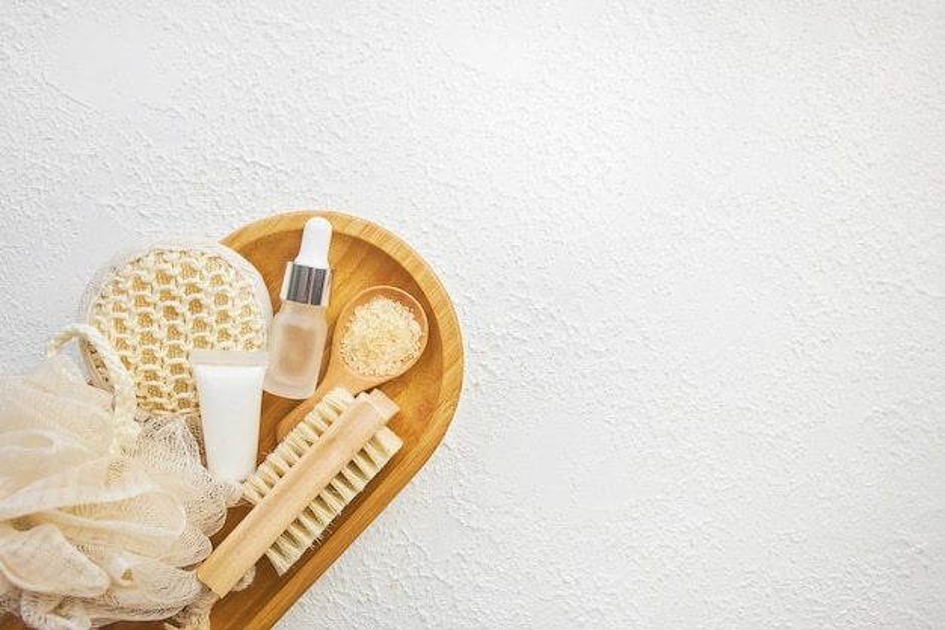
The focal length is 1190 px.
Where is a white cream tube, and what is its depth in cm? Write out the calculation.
Position in the image: (230, 408)
Edge pixels: (228, 351), (234, 482)
Apparent size = sqrt((234 - 228)**2 + (482 - 351)**2) = 131 px
True size ~ 6.2 cm
Depth = focal length * true size / apparent size = 1190 * 6.2 / 131 = 56.3 cm
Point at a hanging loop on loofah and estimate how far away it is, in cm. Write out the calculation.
Position in the image: (113, 376)
Edge pixels: (74, 324), (136, 437)
Apparent size = sqrt((136 - 74)**2 + (437 - 324)**2) = 129 px
True size ~ 5.9 cm
Depth = focal length * true size / apparent size = 1190 * 5.9 / 129 = 54.4 cm
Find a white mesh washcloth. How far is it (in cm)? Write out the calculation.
Position in the image: (174, 316)
Edge pixels: (85, 360), (258, 272)
Apparent size = sqrt((258 - 85)**2 + (360 - 272)**2) = 194 px
True size ~ 9.3 cm
Depth = focal length * true size / apparent size = 1190 * 9.3 / 194 = 57.0 cm
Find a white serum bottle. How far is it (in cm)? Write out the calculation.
Position in the image: (301, 318)
Edge pixels: (287, 398), (319, 216)
Apparent size = sqrt((319 - 287)**2 + (398 - 216)**2) = 185 px
True size ~ 9.0 cm
Depth = focal length * true size / apparent size = 1190 * 9.0 / 185 = 57.9 cm
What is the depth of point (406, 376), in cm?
59.9
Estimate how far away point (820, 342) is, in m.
0.699
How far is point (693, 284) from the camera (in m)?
0.691
